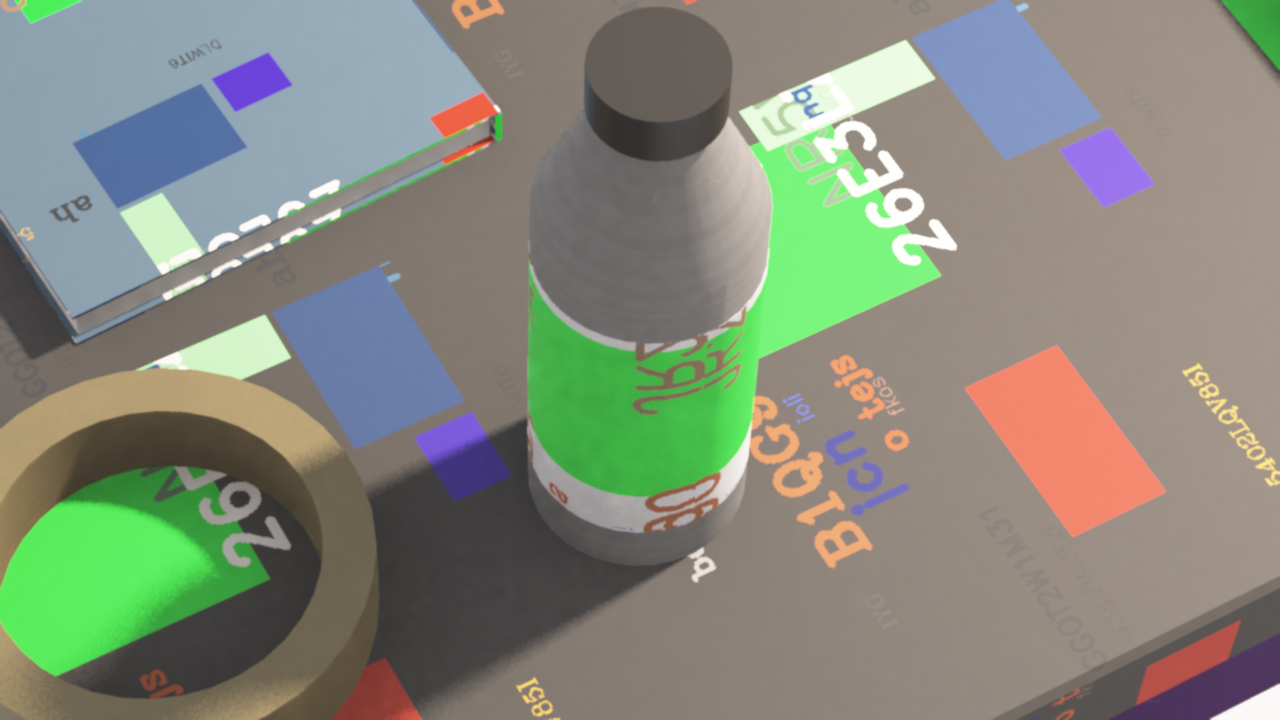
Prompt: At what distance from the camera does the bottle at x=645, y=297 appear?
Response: 0.752 m

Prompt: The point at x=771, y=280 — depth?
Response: 0.890 m

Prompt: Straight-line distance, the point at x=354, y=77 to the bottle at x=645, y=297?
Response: 0.180 m

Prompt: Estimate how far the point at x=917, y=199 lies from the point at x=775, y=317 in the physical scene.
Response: 0.052 m

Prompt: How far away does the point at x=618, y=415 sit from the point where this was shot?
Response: 0.790 m

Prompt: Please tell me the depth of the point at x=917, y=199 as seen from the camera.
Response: 0.905 m

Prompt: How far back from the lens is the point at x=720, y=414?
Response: 0.800 m

